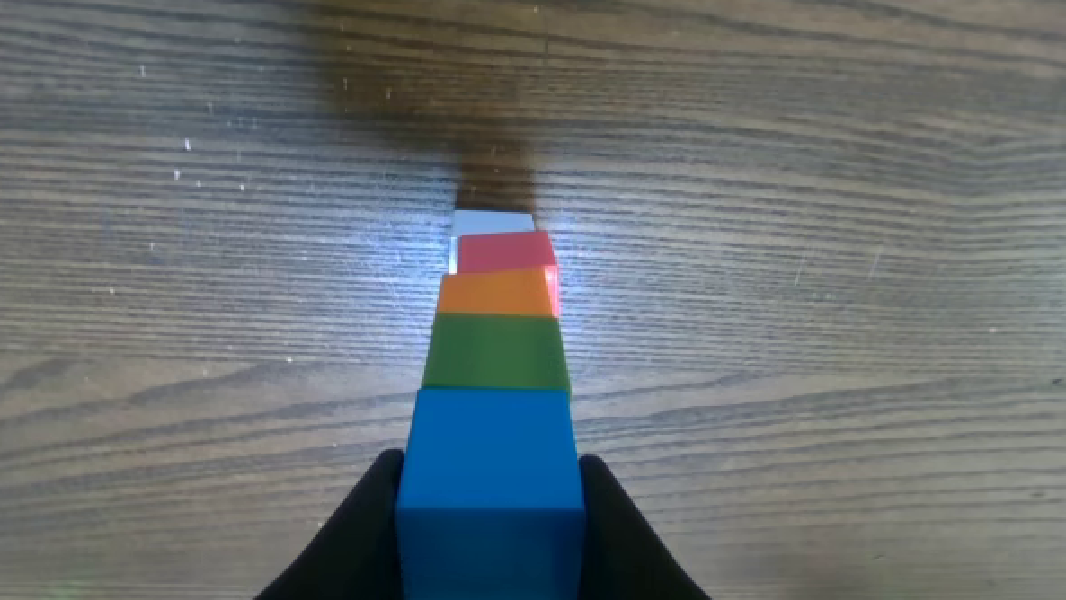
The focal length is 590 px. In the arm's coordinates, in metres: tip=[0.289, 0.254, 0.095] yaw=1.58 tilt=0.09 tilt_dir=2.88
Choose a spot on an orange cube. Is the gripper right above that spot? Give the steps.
Orange cube: at (498, 291)
Where the gripper would land: (489, 486)
Error right in the picture ≈ 0.002 m
Error up in the picture ≈ 0.019 m
Picture right, in the arm's axes = (cos(yaw), sin(yaw)) = (cos(1.58), sin(1.58)) = (-0.009, 1.000)
Picture up, in the arm's axes = (-sin(yaw), cos(yaw)) = (-1.000, -0.009)
Move = error right * picture right + error up * picture up = 0.002 * (-0.009, 1.000) + 0.019 * (-1.000, -0.009) = (-0.019, 0.002) m
Goal = tip + move = (0.289, 0.254) + (-0.019, 0.002) = (0.270, 0.256) m
Length of the move = sqrt((-0.019)^2 + 0.002^2) = 0.019 m
Lined up (within 0.02 m)? 0.019 < 0.02, so yes
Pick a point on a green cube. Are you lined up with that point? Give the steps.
Green cube: at (498, 352)
Where the gripper would land: (489, 486)
Error right in the picture ≈ 0.001 m
Error up in the picture ≈ 0.017 m
Picture right, in the arm's axes = (cos(yaw), sin(yaw)) = (cos(1.58), sin(1.58)) = (-0.009, 1.000)
Picture up, in the arm's axes = (-sin(yaw), cos(yaw)) = (-1.000, -0.009)
Move = error right * picture right + error up * picture up = 0.001 * (-0.009, 1.000) + 0.017 * (-1.000, -0.009) = (-0.017, 0.001) m
Goal = tip + move = (0.289, 0.254) + (-0.017, 0.001) = (0.272, 0.255) m
Length of the move = sqrt((-0.017)^2 + 0.001^2) = 0.017 m
Lined up (within 0.02 m)? 0.017 < 0.02, so yes
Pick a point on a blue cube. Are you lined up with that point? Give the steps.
Blue cube: at (491, 462)
Where the gripper would land: (489, 486)
Error right in the picture ≈ 0.000 m
Error up in the picture ≈ 0.014 m
Picture right, in the arm's axes = (cos(yaw), sin(yaw)) = (cos(1.58), sin(1.58)) = (-0.009, 1.000)
Picture up, in the arm's axes = (-sin(yaw), cos(yaw)) = (-1.000, -0.009)
Move = error right * picture right + error up * picture up = 0.000 * (-0.009, 1.000) + 0.014 * (-1.000, -0.009) = (-0.014, 0.000) m
Goal = tip + move = (0.289, 0.254) + (-0.014, 0.000) = (0.275, 0.254) m
Length of the move = sqrt((-0.014)^2 + 0.000^2) = 0.014 m
Lined up (within 0.02 m)? 0.014 < 0.02, so yes
